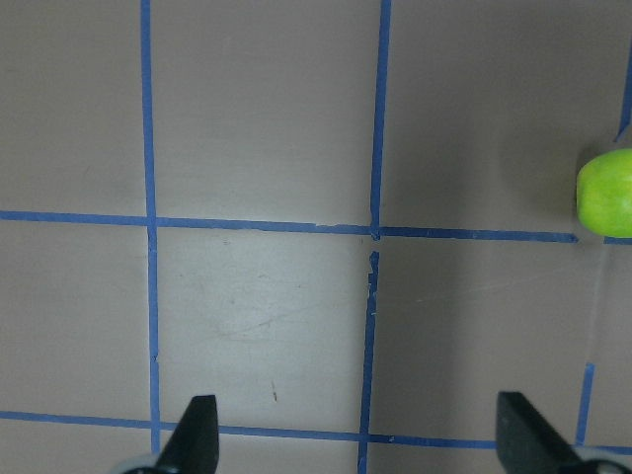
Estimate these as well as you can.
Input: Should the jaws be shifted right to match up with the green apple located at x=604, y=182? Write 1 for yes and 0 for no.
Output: 1
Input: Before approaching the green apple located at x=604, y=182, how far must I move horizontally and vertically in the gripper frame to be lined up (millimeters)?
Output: right 242 mm / up 79 mm
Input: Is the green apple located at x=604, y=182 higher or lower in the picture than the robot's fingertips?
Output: higher
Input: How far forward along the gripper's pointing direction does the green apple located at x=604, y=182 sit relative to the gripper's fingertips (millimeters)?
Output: about 261 mm
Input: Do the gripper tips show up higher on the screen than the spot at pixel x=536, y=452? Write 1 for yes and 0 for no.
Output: 1
